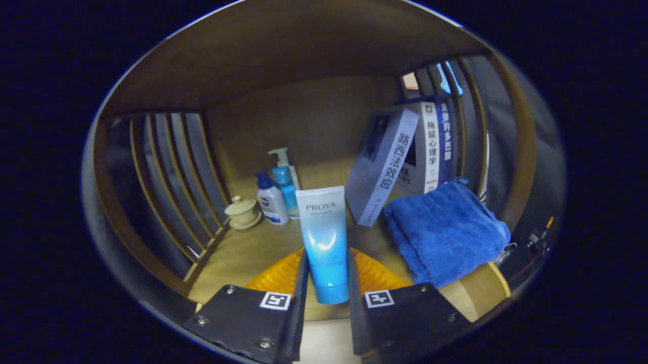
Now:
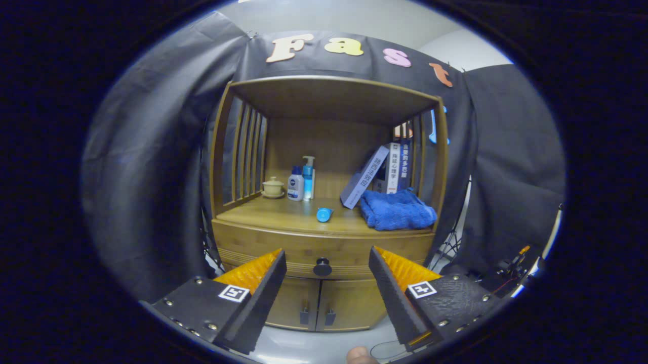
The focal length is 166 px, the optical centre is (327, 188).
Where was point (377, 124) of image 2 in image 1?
[375, 73]
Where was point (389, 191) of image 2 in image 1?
[427, 187]
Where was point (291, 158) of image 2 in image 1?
[254, 158]
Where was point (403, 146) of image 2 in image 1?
[441, 107]
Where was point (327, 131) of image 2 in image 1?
[294, 99]
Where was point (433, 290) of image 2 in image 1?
on the gripper
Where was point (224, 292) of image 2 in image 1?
on the gripper
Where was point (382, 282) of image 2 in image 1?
on the gripper
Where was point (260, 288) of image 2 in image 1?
on the gripper
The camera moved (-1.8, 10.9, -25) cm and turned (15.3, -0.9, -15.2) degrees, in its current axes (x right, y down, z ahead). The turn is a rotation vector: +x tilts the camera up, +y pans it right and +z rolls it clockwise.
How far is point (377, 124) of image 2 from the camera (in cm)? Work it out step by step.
In image 1: (375, 73)
Lens distortion: too large to triangulate
Estimated depth ≈ 61.4 cm
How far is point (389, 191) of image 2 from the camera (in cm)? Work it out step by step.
In image 1: (427, 187)
Lens distortion: too large to triangulate
Estimated depth ≈ 49.8 cm
